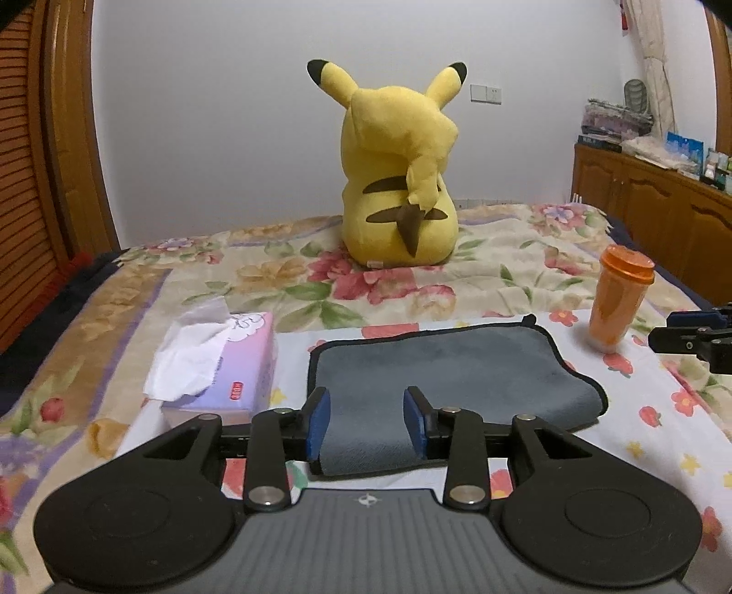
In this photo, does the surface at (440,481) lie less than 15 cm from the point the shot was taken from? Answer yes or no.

No

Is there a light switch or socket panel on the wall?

Yes, a white one.

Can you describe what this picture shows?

A gripper's view of a bedroom, with a grey cloth, a tissue box and an orange-lidded container on a patterned white surface, and a big yellow plush toy facing away on a flowery bed behind.

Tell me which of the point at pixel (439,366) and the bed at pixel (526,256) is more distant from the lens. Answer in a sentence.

Comparing the point at pixel (439,366) with the bed at pixel (526,256), the object at greater depth is the bed.

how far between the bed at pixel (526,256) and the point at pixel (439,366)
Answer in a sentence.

As the crow flies, the bed at pixel (526,256) to the point at pixel (439,366) is 46.5 cm.

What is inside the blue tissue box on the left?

The tissue box is pink and purple, not blue; white tissue is sticking out of it.

